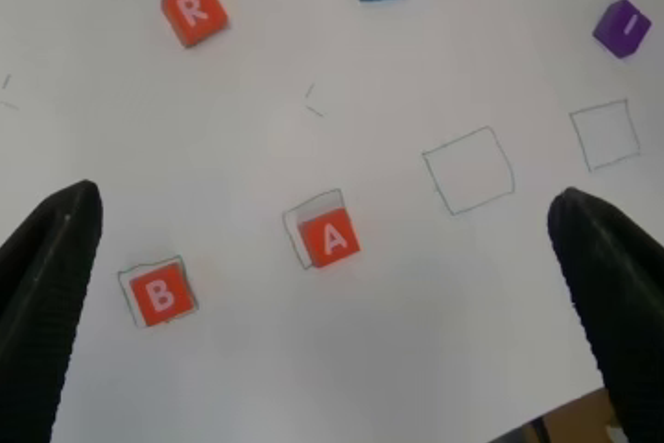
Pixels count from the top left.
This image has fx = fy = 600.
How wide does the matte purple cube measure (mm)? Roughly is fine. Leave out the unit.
34
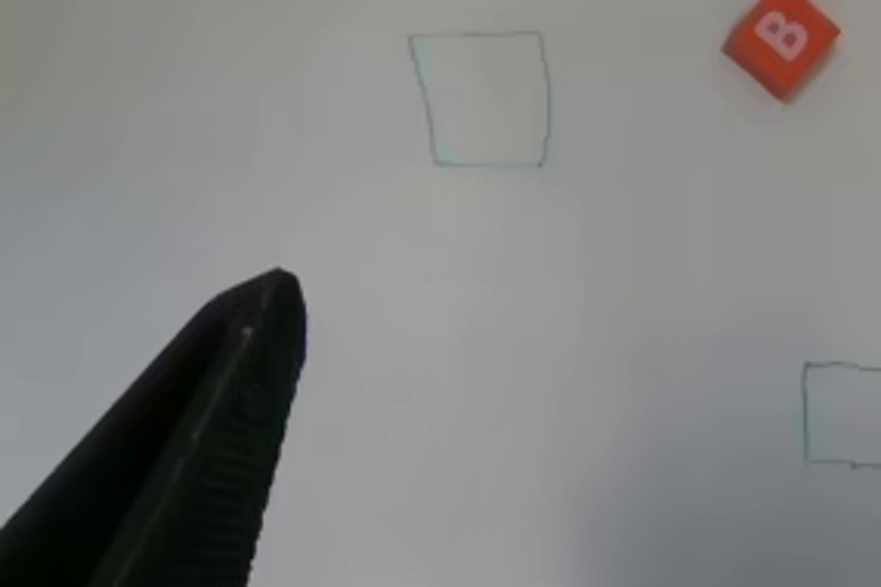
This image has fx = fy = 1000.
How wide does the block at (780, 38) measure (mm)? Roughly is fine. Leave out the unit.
31
